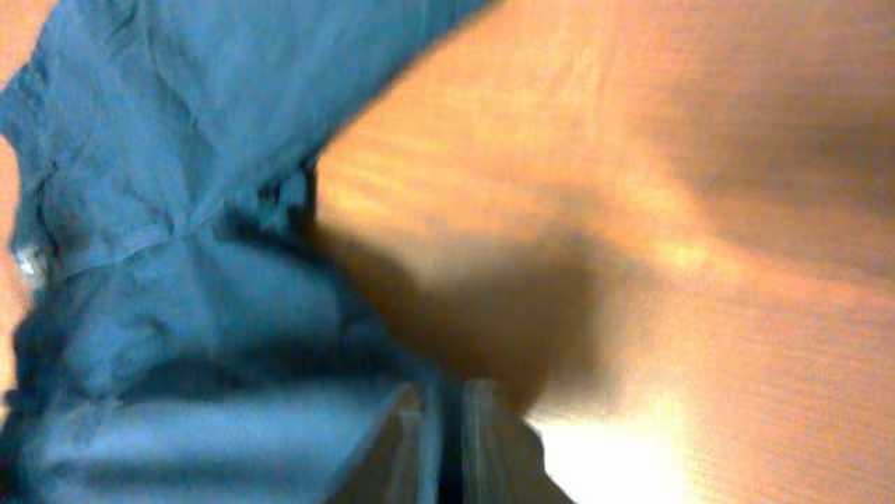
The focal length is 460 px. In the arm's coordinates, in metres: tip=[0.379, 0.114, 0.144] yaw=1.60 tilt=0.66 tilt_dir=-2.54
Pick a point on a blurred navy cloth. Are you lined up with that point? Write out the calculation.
Blurred navy cloth: pixel (183, 282)
Spot straight below the gripper: (560, 350)
Error right in the picture ≈ -0.257 m
Error up in the picture ≈ 0.039 m
Picture right, in the arm's axes = (cos(yaw), sin(yaw)) = (cos(1.60), sin(1.60)) = (-0.029, 1.000)
Picture up, in the arm's axes = (-sin(yaw), cos(yaw)) = (-1.000, -0.029)
Move = error right * picture right + error up * picture up = -0.257 * (-0.029, 1.000) + 0.039 * (-1.000, -0.029) = (-0.032, -0.258) m
Goal = tip + move = (0.379, 0.114) + (-0.032, -0.258) = (0.347, -0.144) m
Length of the move = sqrt((-0.032)^2 + (-0.258)^2) = 0.260 m
Lined up (within 0.02 m)? 0.260 >= 0.02, so no
